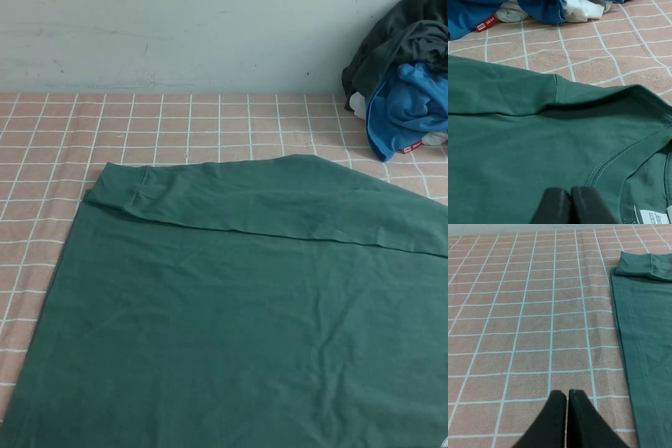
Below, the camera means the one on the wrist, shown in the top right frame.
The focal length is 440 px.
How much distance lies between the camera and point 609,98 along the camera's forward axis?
0.411m

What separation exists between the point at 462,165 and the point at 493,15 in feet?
0.963

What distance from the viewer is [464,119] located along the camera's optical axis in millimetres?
424

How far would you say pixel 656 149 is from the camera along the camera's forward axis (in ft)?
1.177

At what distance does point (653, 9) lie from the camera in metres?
0.606

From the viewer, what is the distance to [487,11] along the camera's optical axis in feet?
1.946

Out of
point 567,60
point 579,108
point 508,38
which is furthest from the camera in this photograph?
point 508,38

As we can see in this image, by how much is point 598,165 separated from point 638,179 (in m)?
0.034

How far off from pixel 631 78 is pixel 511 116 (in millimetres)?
132

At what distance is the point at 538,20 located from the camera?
60.8 centimetres

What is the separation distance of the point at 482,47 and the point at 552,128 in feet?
0.661

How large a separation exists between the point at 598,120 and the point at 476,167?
11.7cm

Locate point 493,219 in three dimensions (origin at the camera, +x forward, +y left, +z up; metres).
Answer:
(0.317, 0.048, -0.077)

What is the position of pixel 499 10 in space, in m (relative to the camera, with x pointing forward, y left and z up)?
(0.602, 0.083, 0.139)

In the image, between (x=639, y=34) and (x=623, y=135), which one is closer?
(x=623, y=135)

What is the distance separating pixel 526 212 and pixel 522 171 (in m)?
0.045

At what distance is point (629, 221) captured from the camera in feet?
0.984

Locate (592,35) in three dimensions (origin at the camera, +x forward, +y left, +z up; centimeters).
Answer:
(55.4, -4.1, 9.7)

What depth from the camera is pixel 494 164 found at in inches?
14.42

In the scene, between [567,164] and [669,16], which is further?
[669,16]

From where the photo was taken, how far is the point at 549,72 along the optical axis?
485 mm

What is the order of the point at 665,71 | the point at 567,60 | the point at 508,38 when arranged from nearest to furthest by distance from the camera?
the point at 665,71 < the point at 567,60 < the point at 508,38
